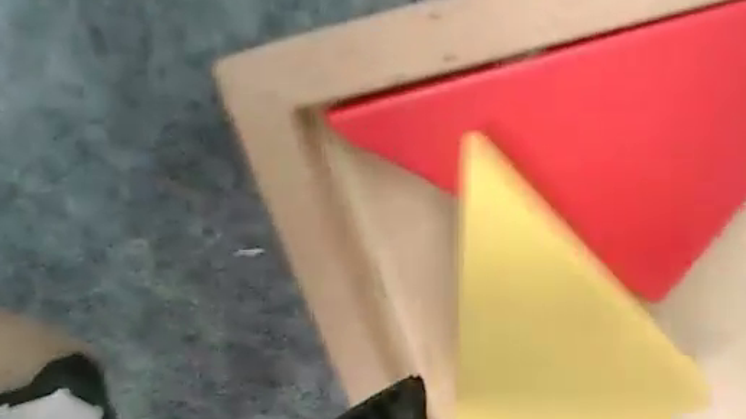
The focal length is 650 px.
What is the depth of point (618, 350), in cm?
13.7
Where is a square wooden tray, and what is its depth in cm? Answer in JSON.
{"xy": [285, 227], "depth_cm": 12.1}
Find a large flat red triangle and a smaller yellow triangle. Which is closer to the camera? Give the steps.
Large flat red triangle: at (680, 124), depth: about 11.4 cm
Smaller yellow triangle: at (550, 357), depth: about 13.8 cm
Depths: 11.4 < 13.8
Closer to the camera: large flat red triangle
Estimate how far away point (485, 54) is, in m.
0.11
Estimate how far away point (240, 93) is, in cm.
10.9
